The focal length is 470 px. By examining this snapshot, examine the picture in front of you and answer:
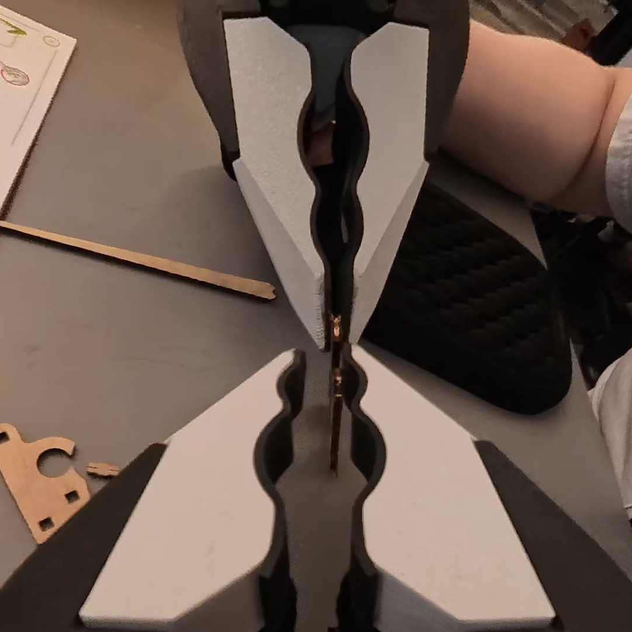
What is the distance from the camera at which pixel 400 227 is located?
161 mm

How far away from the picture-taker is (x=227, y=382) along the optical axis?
0.609 feet

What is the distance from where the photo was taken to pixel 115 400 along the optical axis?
0.531 ft

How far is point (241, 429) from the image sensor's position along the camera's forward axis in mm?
97

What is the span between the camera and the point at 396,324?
228 millimetres

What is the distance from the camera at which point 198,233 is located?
22.1 centimetres

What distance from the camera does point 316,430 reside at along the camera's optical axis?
0.19 metres

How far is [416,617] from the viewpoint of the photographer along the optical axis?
5.9 centimetres

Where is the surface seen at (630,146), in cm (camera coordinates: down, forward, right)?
(-11.0, 34.4, 21.6)

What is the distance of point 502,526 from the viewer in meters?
0.07
